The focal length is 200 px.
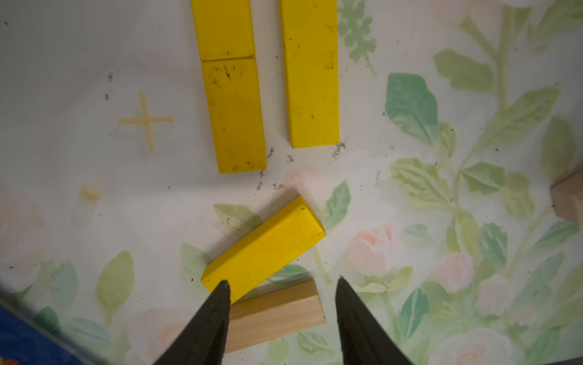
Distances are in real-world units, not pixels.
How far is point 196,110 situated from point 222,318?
10.8cm

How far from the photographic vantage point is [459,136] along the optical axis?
0.473 feet

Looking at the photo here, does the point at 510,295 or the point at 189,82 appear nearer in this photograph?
the point at 189,82

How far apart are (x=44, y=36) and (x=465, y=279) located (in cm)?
33.8

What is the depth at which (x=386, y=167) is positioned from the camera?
0.15 meters

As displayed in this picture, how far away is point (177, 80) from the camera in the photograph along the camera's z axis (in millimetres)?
125

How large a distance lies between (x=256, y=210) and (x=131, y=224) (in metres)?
0.09

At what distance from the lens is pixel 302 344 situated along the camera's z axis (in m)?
0.18

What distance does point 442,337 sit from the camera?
19.2cm

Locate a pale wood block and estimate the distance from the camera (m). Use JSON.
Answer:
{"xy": [274, 315], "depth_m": 0.159}

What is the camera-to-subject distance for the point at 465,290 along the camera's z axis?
7.05 inches

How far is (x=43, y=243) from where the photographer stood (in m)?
0.15

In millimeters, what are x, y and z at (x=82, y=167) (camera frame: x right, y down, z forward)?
(-133, -6, 134)

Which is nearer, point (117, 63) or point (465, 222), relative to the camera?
point (117, 63)

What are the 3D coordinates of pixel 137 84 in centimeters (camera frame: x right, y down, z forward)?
(-8.9, -5.2, 12.4)

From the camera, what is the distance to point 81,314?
162mm

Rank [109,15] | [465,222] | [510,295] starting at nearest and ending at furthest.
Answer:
[109,15]
[465,222]
[510,295]

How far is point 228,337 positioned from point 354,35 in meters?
0.22
